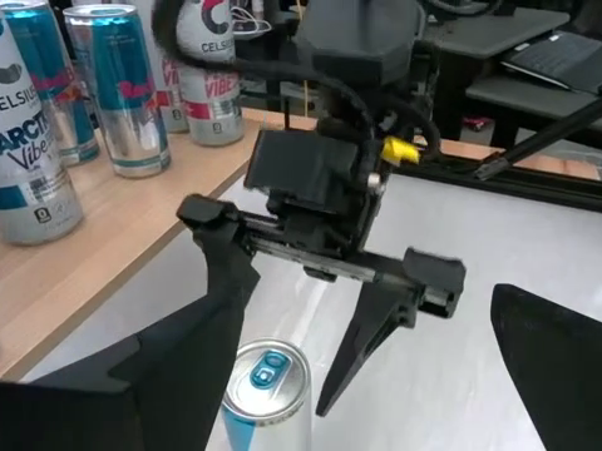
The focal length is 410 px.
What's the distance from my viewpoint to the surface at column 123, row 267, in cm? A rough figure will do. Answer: about 28 cm
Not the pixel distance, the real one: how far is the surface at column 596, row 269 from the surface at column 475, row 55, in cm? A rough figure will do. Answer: about 52 cm
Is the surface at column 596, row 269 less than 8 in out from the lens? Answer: no
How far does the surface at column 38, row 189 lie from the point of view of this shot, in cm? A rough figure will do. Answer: about 27 cm
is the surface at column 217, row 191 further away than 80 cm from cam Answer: no
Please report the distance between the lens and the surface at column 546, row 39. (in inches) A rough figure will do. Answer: about 40 in
